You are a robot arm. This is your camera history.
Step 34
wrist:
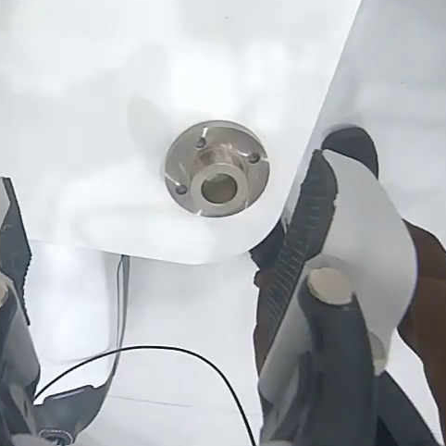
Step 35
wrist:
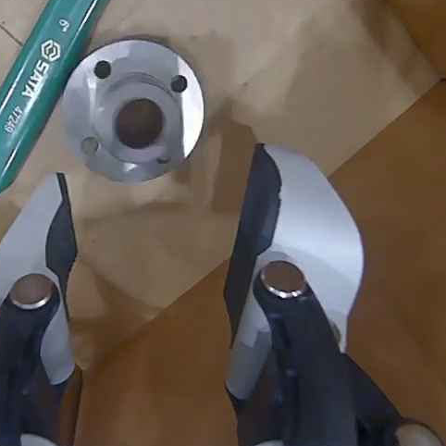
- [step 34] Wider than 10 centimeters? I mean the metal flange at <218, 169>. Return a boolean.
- false
